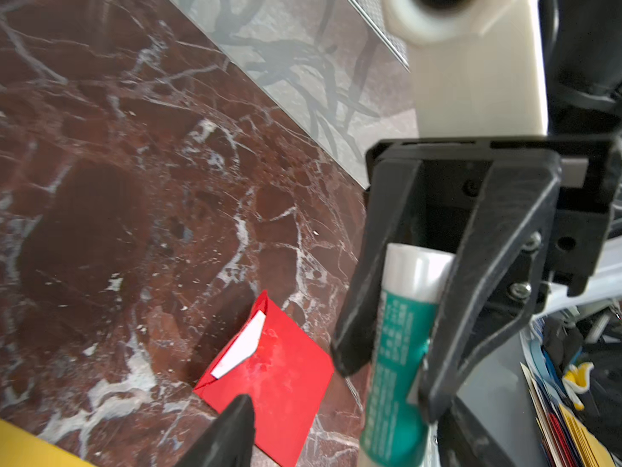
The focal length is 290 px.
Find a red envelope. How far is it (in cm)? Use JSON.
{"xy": [272, 365], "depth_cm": 28.2}
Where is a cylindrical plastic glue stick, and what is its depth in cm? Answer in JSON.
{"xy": [417, 267], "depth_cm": 8.7}
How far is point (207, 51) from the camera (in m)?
0.471
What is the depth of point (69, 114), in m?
0.276
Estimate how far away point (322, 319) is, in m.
0.357
